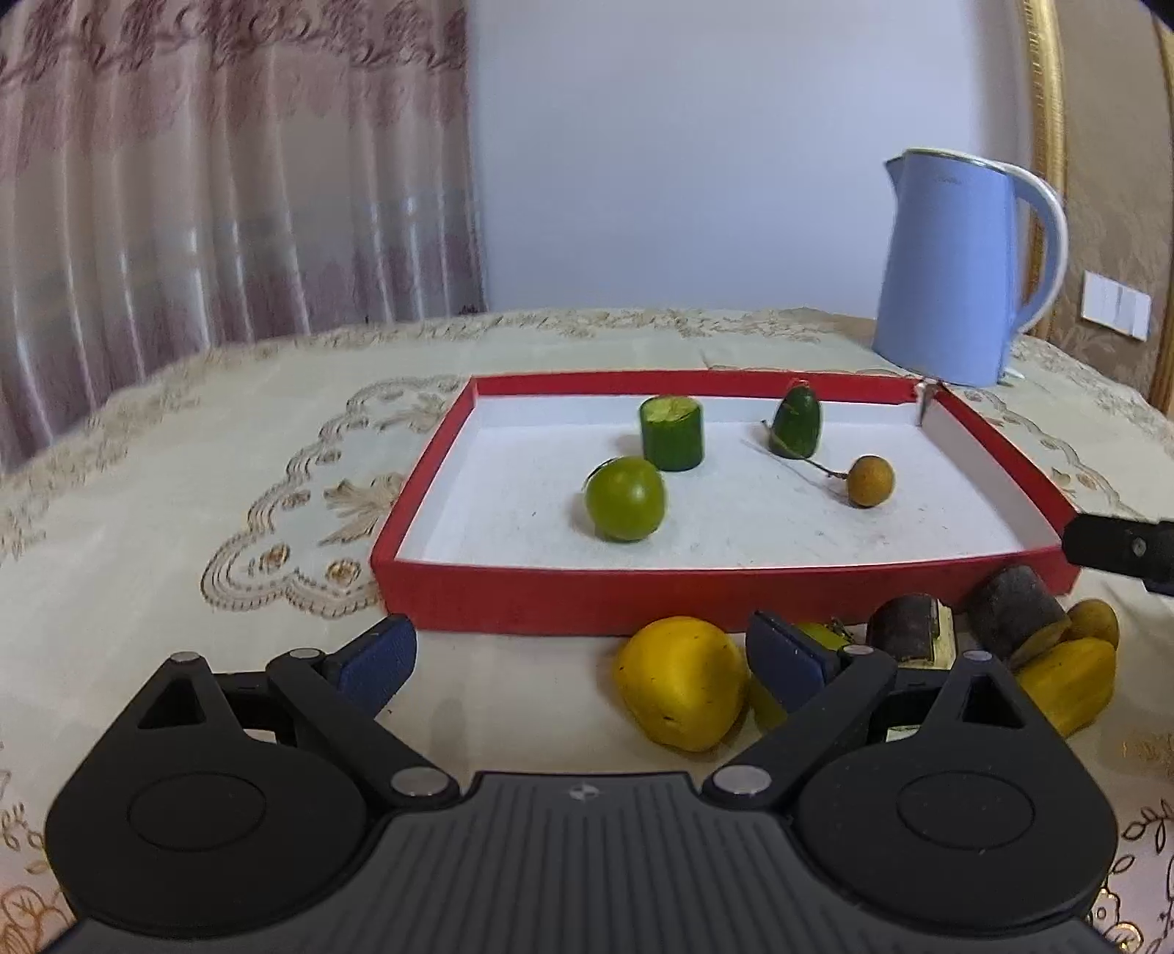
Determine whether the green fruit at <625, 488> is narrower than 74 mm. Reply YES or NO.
YES
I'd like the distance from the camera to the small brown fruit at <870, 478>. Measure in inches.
9.8 in
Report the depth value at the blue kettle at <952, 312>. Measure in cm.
42.0 cm
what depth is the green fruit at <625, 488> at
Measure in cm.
22.6 cm
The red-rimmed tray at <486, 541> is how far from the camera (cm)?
24.3 cm
